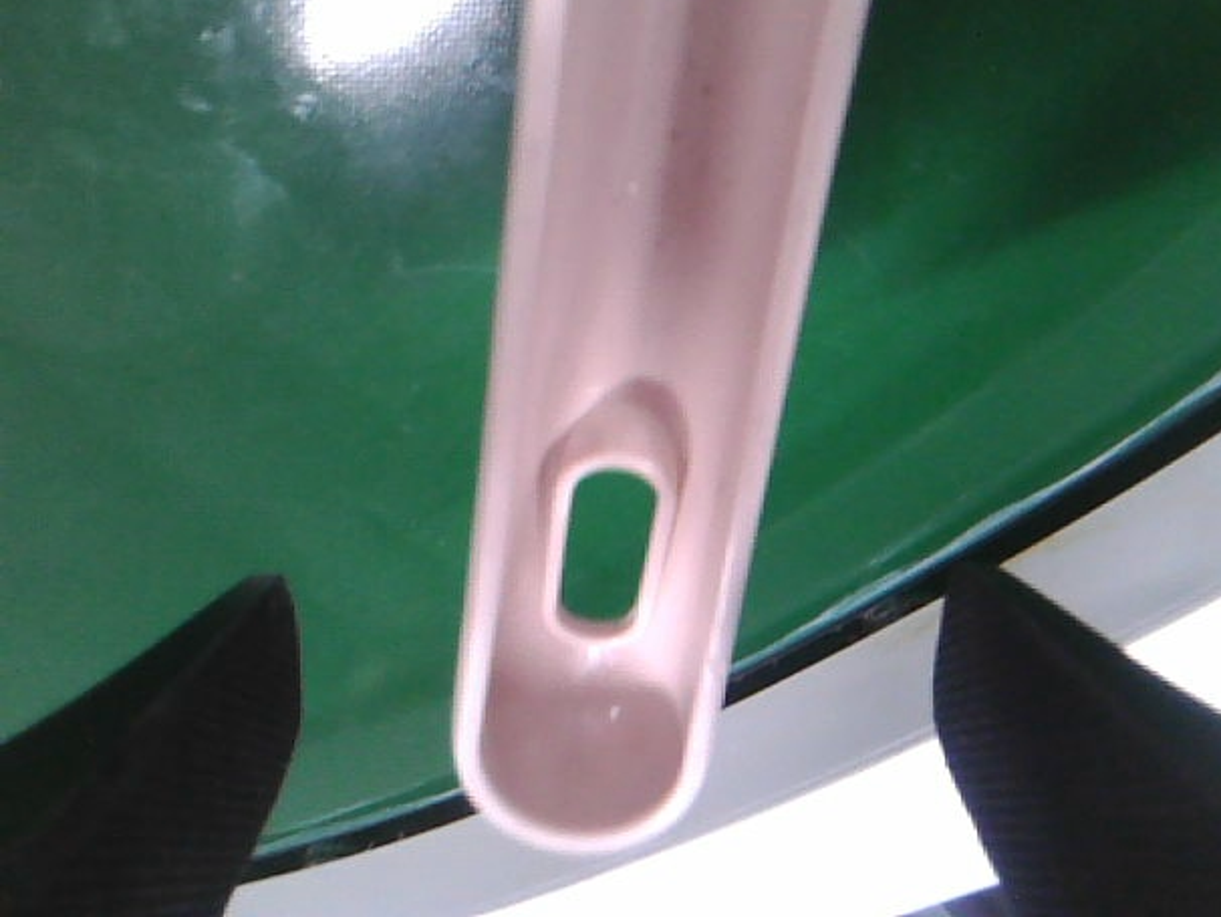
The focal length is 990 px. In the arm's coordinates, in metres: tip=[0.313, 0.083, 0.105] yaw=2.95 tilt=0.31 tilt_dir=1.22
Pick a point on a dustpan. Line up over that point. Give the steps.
Dustpan: pixel (645, 252)
Where the gripper would land: (622, 604)
Error right in the picture ≈ 0.002 m
Error up in the picture ≈ 0.028 m
Picture right, in the arm's axes = (cos(yaw), sin(yaw)) = (cos(2.95), sin(2.95)) = (-0.982, 0.190)
Picture up, in the arm's axes = (-sin(yaw), cos(yaw)) = (-0.190, -0.982)
Move = error right × picture right + error up × picture up = 0.002 × (-0.982, 0.190) + 0.028 × (-0.190, -0.982) = (-0.007, -0.027) m
Goal = tip + move = (0.313, 0.083) + (-0.007, -0.027) = (0.306, 0.056) m
Length of the move = √((-0.007)² + (-0.027)²) = 0.028 m
Already lined up (within 0.02 m)? 0.028 ≥ 0.02, so no
